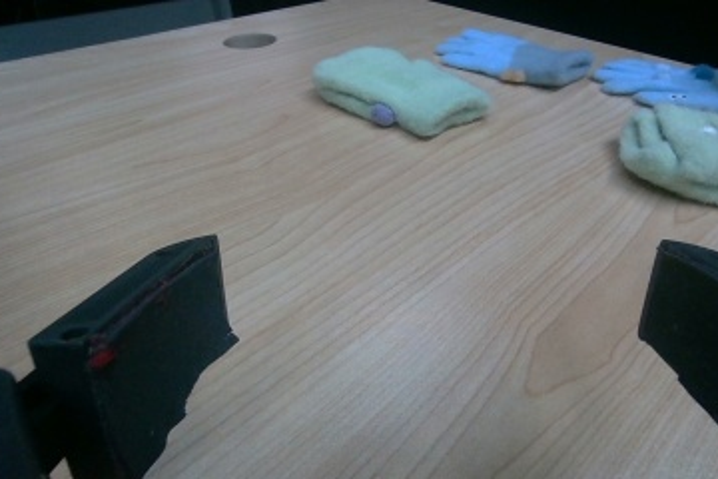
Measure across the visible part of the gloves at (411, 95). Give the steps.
Actual size ≈ 11.8 cm
Edge pixels: (317, 64), (479, 118)
Size in pixels = √((479 − 317)² + (118 − 64)²) = 171 px
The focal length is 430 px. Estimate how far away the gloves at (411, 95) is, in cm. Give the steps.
Distance = focal length × actual size / size in pixels = 430 × 11.8 / 171 = 29.7 cm
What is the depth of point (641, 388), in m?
0.140
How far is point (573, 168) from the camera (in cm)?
24.1
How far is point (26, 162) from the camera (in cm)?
24.1
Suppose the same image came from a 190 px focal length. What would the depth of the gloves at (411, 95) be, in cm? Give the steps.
Distance = focal length × actual size / size in pixels = 190 × 11.8 / 171 = 13.1 cm
